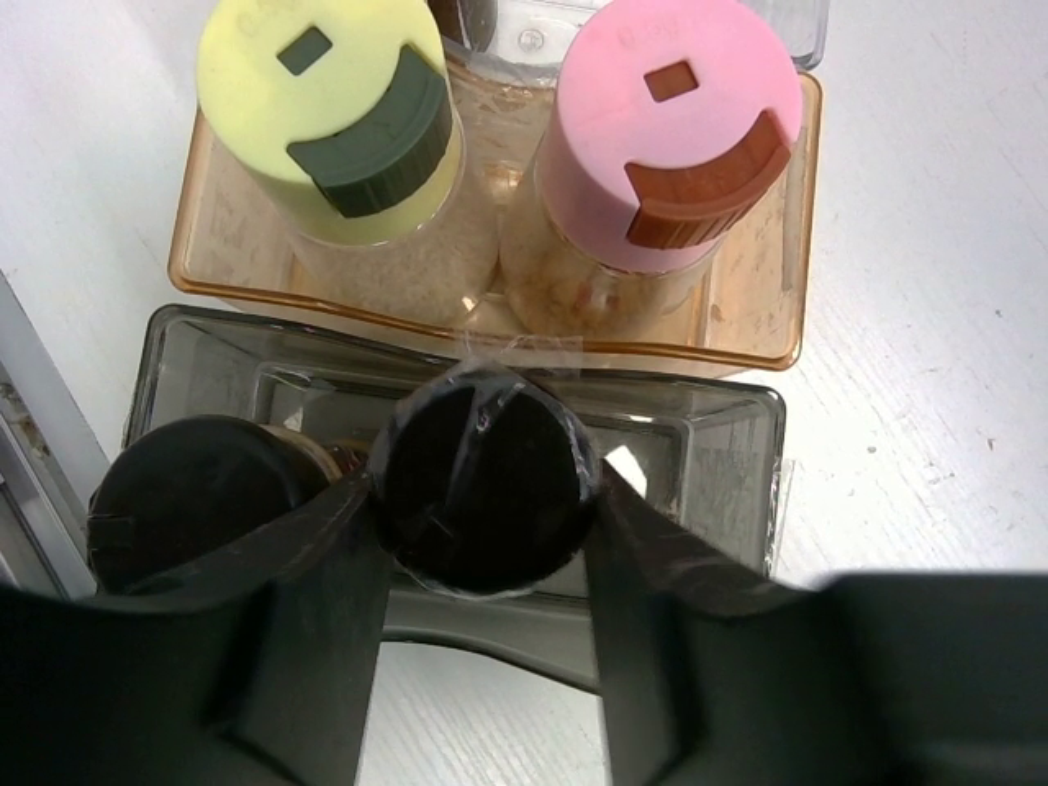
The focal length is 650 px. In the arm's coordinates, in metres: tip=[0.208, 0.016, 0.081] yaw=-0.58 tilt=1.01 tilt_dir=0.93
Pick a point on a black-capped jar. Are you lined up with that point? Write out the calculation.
Black-capped jar: pixel (483, 475)
Spot straight below the gripper: (488, 471)
Offset right in the image ≈ -0.003 m
Offset up in the image ≈ -0.001 m
Image right, in the arm's axes = (cos(yaw), sin(yaw)) = (cos(-0.58), sin(-0.58)) = (0.836, -0.548)
Image up, in the arm's axes = (-sin(yaw), cos(yaw)) = (0.548, 0.836)
Move = offset right × image right + offset up × image up = -0.003 × (0.836, -0.548) + (-0.001) × (0.548, 0.836) = (-0.003, 0.001) m
New position = tip + move = (0.208, 0.016) + (-0.003, 0.001) = (0.205, 0.017) m
Length of the move = √((-0.003)² + 0.001²) = 0.003 m
Lined up (within 0.02 m)? 0.003 < 0.02, so yes
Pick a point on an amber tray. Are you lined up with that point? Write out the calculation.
Amber tray: pixel (770, 320)
Spot straight below the gripper: (488, 471)
Offset right in the image ≈ 0.071 m
Offset up in the image ≈ 0.038 m
Image right, in the arm's axes = (cos(yaw), sin(yaw)) = (cos(-0.58), sin(-0.58)) = (0.836, -0.548)
Image up, in the arm's axes = (-sin(yaw), cos(yaw)) = (0.548, 0.836)
Move = offset right × image right + offset up × image up = 0.071 × (0.836, -0.548) + 0.038 × (0.548, 0.836) = (0.080, -0.007) m
New position = tip + move = (0.208, 0.016) + (0.080, -0.007) = (0.288, 0.009) m
Length of the move = √(0.080² + (-0.007)²) = 0.080 m
Lined up (within 0.02 m)? 0.080 ≥ 0.02, so no
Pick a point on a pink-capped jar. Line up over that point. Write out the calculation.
Pink-capped jar: pixel (677, 115)
Spot straight below the gripper: (488, 471)
Offset right in the image ≈ 0.032 m
Offset up in the image ≈ 0.065 m
Image right, in the arm's axes = (cos(yaw), sin(yaw)) = (cos(-0.58), sin(-0.58)) = (0.836, -0.548)
Image up, in the arm's axes = (-sin(yaw), cos(yaw)) = (0.548, 0.836)
Move = offset right × image right + offset up × image up = 0.032 × (0.836, -0.548) + 0.065 × (0.548, 0.836) = (0.062, 0.037) m
New position = tip + move = (0.208, 0.016) + (0.062, 0.037) = (0.270, 0.053) m
Length of the move = √(0.062² + 0.037²) = 0.072 m
Already lined up (within 0.02 m)? 0.072 ≥ 0.02, so no
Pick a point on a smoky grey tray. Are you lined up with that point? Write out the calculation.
Smoky grey tray: pixel (729, 434)
Spot straight below the gripper: (488, 471)
Offset right in the image ≈ 0.070 m
Offset up in the image ≈ 0.011 m
Image right, in the arm's axes = (cos(yaw), sin(yaw)) = (cos(-0.58), sin(-0.58)) = (0.836, -0.548)
Image up, in the arm's axes = (-sin(yaw), cos(yaw)) = (0.548, 0.836)
Move = offset right × image right + offset up × image up = 0.070 × (0.836, -0.548) + 0.011 × (0.548, 0.836) = (0.065, -0.029) m
New position = tip + move = (0.208, 0.016) + (0.065, -0.029) = (0.273, -0.013) m
Length of the move = √(0.065² + (-0.029)²) = 0.071 m
Lined up (within 0.02 m)? 0.071 ≥ 0.02, so no
